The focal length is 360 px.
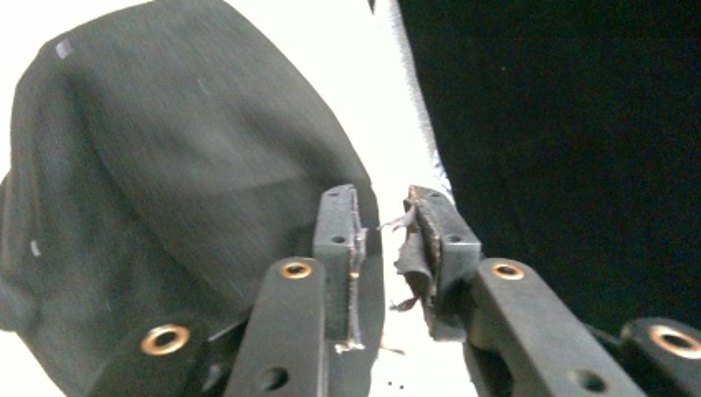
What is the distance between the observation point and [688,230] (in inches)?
33.12

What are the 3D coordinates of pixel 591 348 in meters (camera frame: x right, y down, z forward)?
(0.036, 0.023, 0.054)

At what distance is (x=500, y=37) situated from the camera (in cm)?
99.0

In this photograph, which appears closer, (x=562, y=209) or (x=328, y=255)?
(x=328, y=255)

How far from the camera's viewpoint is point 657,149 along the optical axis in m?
0.828

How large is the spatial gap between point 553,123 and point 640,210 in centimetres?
30.9

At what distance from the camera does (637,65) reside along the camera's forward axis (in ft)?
2.615

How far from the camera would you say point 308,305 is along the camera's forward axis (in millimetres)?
64

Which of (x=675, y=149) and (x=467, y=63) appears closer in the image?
(x=675, y=149)

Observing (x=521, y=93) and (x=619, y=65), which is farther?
(x=521, y=93)

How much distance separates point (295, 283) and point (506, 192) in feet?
3.949

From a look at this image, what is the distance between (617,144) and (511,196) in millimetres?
325

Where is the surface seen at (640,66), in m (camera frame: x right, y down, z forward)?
(0.646, -0.294, 0.793)

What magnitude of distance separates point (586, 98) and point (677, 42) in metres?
0.197

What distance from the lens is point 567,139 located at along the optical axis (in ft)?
3.193

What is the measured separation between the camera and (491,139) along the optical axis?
112.8 centimetres

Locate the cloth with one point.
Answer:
(181,205)

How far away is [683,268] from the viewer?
0.882 m
